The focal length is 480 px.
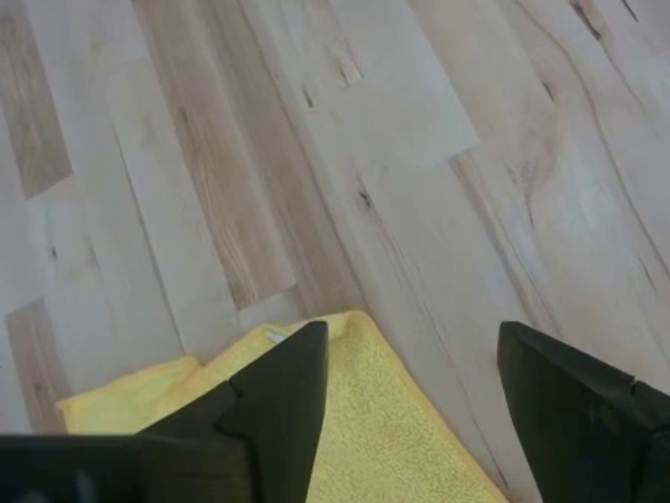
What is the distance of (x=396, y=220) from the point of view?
0.901 feet

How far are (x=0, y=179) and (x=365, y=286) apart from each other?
0.304 metres

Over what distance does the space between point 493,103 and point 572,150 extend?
2.01 inches

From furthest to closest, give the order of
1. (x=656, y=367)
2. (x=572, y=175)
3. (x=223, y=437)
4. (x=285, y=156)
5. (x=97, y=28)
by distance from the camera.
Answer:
(x=97, y=28), (x=285, y=156), (x=572, y=175), (x=656, y=367), (x=223, y=437)

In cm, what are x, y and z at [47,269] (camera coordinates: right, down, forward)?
(-20.6, 1.3, 35.5)

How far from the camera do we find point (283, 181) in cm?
30.2

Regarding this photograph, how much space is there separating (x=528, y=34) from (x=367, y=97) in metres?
0.098

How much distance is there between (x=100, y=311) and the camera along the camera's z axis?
0.335 meters

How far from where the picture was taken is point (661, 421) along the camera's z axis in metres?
0.058

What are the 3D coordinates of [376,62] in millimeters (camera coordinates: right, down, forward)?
(26, -116, 292)

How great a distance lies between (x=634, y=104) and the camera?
9.44 inches

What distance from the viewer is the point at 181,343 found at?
1.020 feet

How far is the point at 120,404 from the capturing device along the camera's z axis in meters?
0.317

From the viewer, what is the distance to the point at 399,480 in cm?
25.2

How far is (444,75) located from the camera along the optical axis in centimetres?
27.6

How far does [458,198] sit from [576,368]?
0.647 ft

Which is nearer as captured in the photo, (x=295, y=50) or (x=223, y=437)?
(x=223, y=437)

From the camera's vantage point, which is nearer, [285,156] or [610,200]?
[610,200]

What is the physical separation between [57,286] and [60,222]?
0.153 feet

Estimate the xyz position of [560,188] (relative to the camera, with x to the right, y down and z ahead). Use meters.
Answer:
(0.121, -0.034, 0.247)

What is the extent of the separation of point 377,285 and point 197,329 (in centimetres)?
12.1

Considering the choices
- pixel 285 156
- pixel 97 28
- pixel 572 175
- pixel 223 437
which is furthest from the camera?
pixel 97 28
